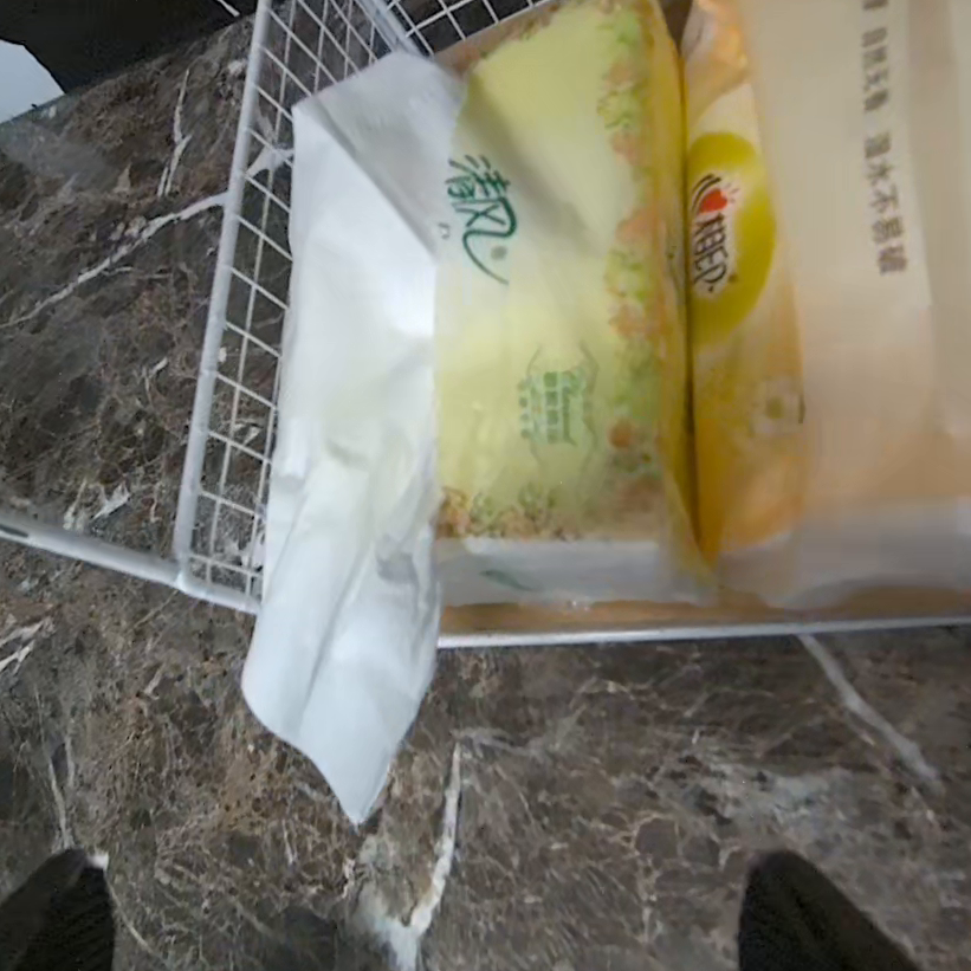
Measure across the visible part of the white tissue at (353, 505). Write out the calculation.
Real span ≈ 14.6 cm
Opposite edges: (328, 783), (394, 56)
Span in the image = √((394 − 328)² + (783 − 56)²) = 730 px
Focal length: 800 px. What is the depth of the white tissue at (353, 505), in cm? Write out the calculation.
Distance = focal length × real span ÷ span in the image = 800 × 14.6 ÷ 730 = 16.0 cm
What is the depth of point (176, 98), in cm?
39.7
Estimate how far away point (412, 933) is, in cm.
20.1
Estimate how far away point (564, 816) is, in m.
0.19
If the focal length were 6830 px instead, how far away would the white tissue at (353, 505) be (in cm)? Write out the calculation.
Distance = focal length × real span ÷ span in the image = 6830 × 14.6 ÷ 730 = 136.6 cm
